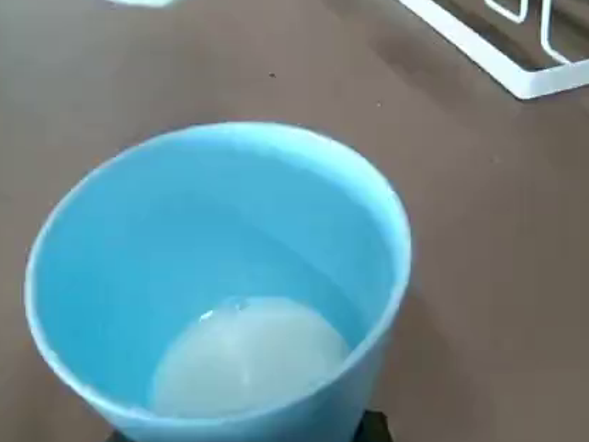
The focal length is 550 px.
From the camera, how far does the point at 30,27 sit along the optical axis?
16.72 inches

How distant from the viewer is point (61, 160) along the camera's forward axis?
0.287m

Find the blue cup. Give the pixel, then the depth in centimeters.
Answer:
[220,308], 16.9 centimeters

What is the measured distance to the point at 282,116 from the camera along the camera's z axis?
29.5 cm

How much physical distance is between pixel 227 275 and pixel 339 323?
0.118 ft

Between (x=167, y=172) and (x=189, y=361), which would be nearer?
(x=167, y=172)

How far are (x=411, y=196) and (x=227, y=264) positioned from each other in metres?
0.108

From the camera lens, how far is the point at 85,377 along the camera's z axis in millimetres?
111

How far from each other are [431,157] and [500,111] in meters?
0.052

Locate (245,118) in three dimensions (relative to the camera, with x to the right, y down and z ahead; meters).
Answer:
(-0.026, -0.055, 0.298)

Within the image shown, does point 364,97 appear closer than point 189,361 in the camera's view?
No

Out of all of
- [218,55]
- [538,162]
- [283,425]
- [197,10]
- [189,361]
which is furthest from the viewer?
[197,10]

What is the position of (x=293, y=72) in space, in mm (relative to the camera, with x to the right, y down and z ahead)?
(-1, -88, 329)

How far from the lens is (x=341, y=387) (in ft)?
0.306

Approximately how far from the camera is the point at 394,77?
0.313m

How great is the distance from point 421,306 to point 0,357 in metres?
0.154

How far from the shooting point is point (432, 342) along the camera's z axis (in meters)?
0.184

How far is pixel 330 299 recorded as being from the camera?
0.512ft
